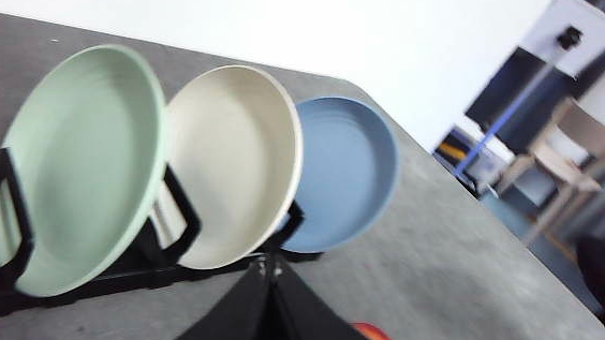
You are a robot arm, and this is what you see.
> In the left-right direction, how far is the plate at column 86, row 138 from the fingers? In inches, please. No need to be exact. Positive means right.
-6
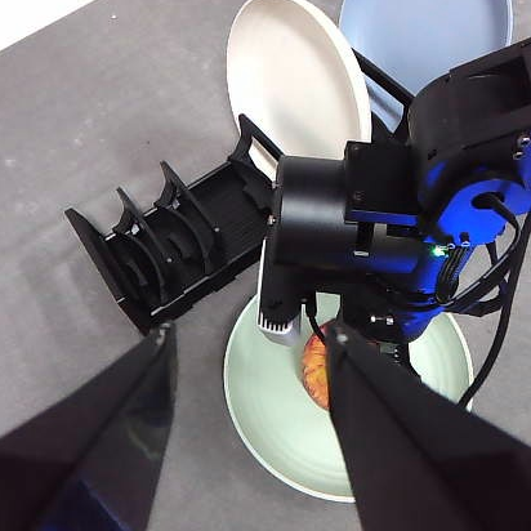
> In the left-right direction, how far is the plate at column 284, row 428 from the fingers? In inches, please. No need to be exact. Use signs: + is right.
1
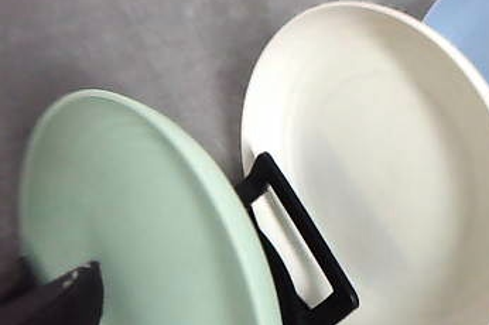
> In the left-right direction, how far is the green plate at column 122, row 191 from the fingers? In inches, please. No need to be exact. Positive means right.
-4
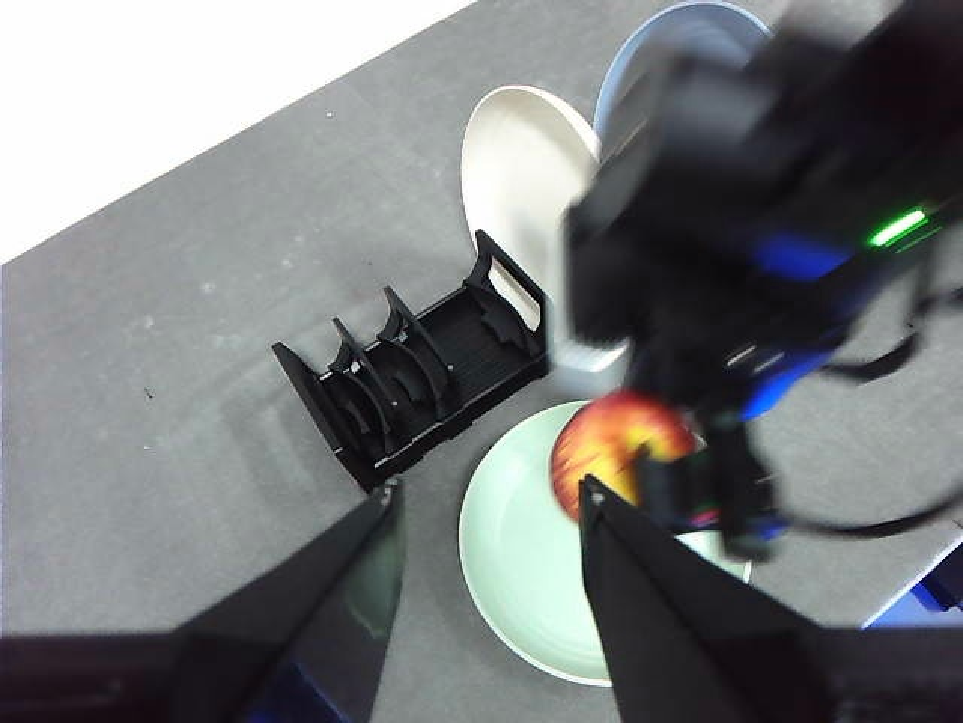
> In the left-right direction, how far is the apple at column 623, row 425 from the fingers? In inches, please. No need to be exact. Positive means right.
2
